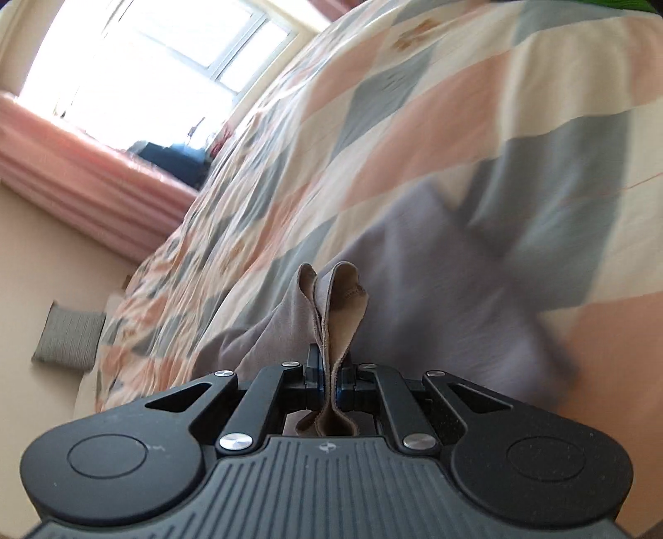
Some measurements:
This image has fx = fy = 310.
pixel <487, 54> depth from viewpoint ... 22.0 cm.
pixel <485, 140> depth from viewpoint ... 20.1 cm.
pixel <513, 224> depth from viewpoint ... 16.4 cm.
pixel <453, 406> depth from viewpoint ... 6.8 cm.
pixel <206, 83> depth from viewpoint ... 214.1 cm.
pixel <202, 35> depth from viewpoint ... 184.0 cm.
